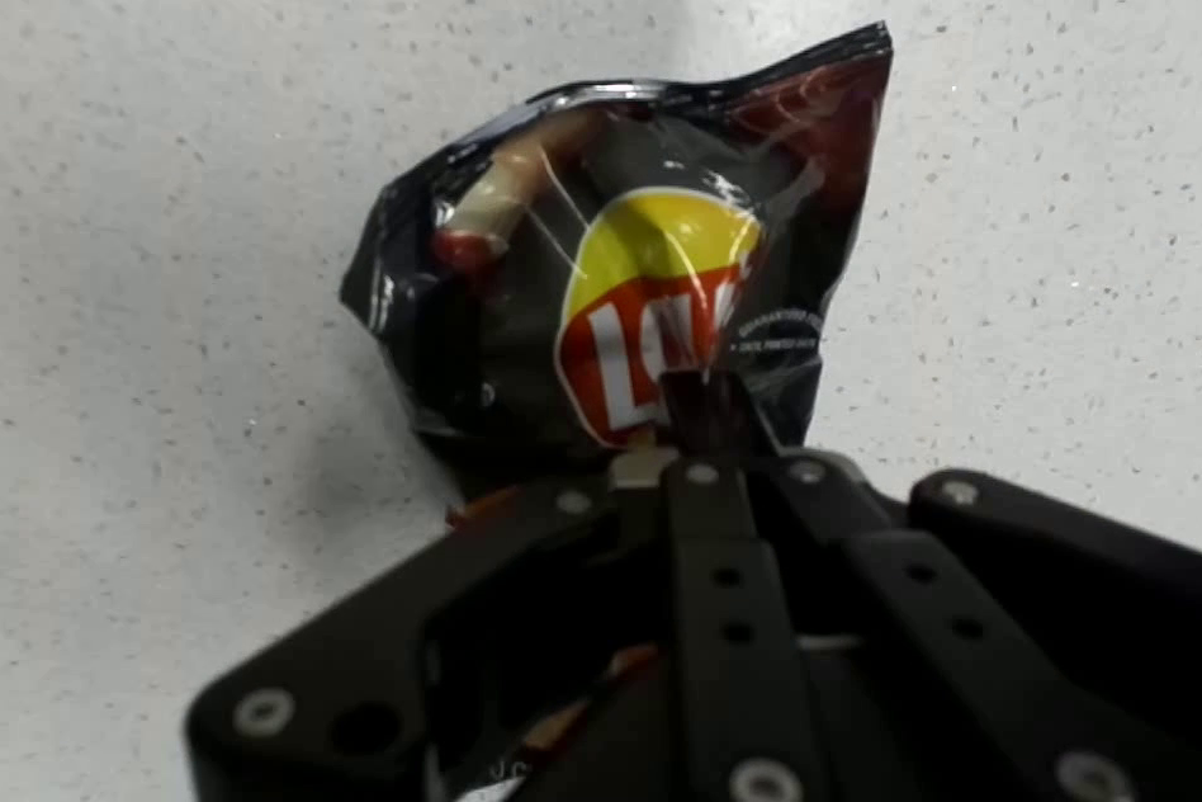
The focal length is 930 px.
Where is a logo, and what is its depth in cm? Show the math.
Pixel: (670, 241)
Endpoints: (594, 436), (689, 190)
Size in the image = sqrt((689 - 594)^2 + (436 - 190)^2) = 264 px
Physical size: about 4.7 cm
Depth = focal length * physical size / size in the image = 930 * 4.7 / 264 = 16.6 cm
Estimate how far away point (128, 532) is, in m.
0.291
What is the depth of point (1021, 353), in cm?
29.7
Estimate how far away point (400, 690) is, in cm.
8.6
